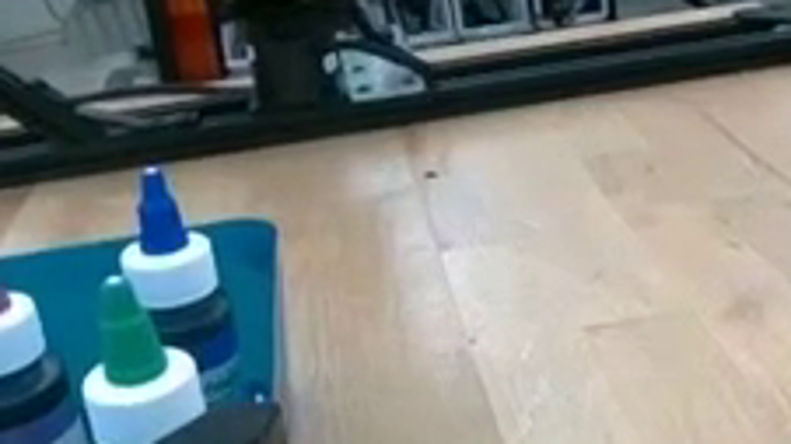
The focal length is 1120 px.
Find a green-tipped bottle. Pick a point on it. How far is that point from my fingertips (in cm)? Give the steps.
Where the fingertips would meet: at (603, 423), depth: about 10.9 cm
Green-tipped bottle: at (145, 386), depth: about 27.4 cm
Ahead = object depth - fingertip depth = 27.4 - 10.9 = 16.5 cm
Right of the fingertips: about -9.6 cm
Down from the fingertips: about 1.9 cm
Straight-line distance = sqrt(ahead^2 + right^2 + down^2) = sqrt(16.5^2 + (-9.6)^2 + 1.9^2) = 19.2 cm
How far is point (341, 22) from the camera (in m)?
0.730
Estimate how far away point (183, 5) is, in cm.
249.6
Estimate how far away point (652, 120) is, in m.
0.707
